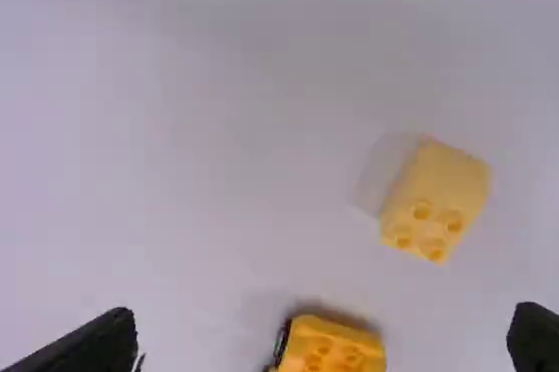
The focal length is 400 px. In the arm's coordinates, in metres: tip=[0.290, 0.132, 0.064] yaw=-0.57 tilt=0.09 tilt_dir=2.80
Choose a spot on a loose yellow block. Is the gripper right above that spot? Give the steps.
Loose yellow block: at (434, 203)
Spot straight below the gripper: (344, 161)
Offset right in the image ≈ 0.038 m
Offset up in the image ≈ -0.010 m
Image right, in the arm's axes = (cos(yaw), sin(yaw)) = (cos(-0.57), sin(-0.57)) = (0.842, -0.540)
Image up, in the arm's axes = (-sin(yaw), cos(yaw)) = (0.540, 0.842)
Move = offset right × image right + offset up × image up = 0.038 × (0.842, -0.540) + (-0.010) × (0.540, 0.842) = (0.027, -0.029) m
Target = tip + move = (0.290, 0.132) + (0.027, -0.029) = (0.317, 0.103) m
Distance to move = √(0.027² + (-0.029)²) = 0.040 m
Lined up (within 0.02 m)? 0.040 ≥ 0.02, so no
